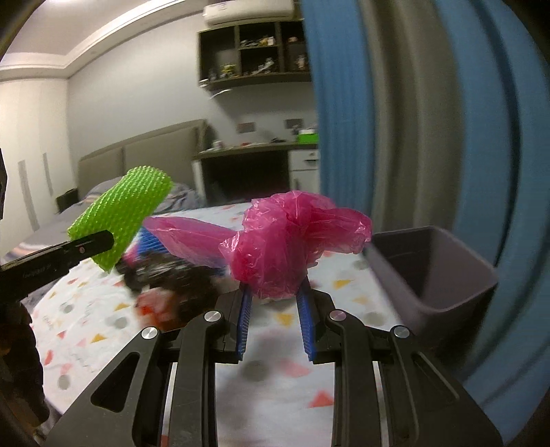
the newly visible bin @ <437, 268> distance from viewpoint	0.4 m.
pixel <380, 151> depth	0.5 m.
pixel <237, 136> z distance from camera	1.9 m.
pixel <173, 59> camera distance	1.5 m.
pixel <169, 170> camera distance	1.7 m.
